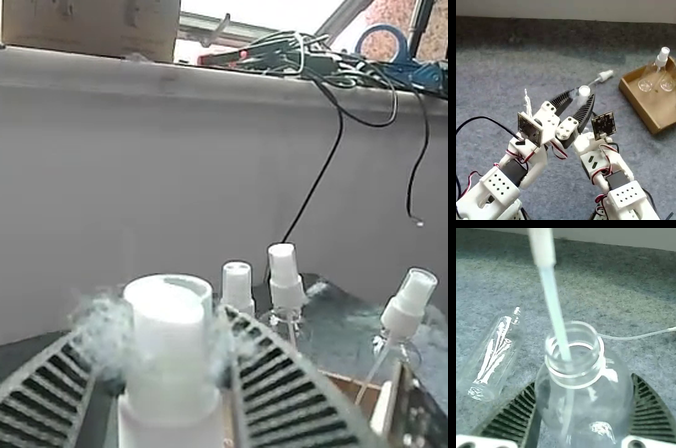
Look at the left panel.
(1) Between the spot at pixel [237, 74] and the spot at pixel [308, 406], how far is it (centimeters)? Digits only.
Solution: 51.5
(2) When you look at this picture and think about how far things are from the camera, which would you say is nearer, the spot at pixel [308, 406] or the spot at pixel [245, 204]?
Solution: spot at pixel [308, 406]
(3) Range to the spot at pixel [417, 144] (centimeters)? Digits only.
Solution: 92.2
